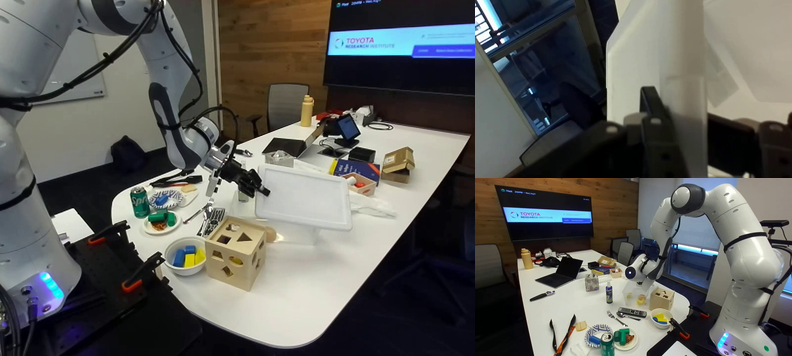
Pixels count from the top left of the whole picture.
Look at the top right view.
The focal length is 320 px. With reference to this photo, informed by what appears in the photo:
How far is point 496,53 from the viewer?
7.475 feet

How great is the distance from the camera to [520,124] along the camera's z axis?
2272 mm

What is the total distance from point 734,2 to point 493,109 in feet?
6.801

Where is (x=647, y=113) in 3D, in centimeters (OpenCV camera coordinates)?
(0.6, 1.1, 14.5)

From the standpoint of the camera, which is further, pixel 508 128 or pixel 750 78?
pixel 508 128

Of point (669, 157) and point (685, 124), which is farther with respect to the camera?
point (685, 124)

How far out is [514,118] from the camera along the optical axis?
7.312 feet

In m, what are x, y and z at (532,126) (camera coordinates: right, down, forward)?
(-0.767, 0.287, 2.343)

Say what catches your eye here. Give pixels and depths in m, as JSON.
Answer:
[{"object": "lid", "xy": [682, 15], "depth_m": 0.139}]

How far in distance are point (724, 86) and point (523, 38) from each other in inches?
87.33

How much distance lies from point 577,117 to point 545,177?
229.4cm

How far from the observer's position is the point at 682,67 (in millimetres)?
136

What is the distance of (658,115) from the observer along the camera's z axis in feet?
0.449

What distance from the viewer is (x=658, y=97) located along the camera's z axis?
0.514 ft

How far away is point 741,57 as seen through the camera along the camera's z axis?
1.303 feet

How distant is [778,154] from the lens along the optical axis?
4.11 inches

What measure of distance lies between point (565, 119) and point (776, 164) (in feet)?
8.115

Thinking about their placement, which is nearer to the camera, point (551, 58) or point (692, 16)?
point (692, 16)
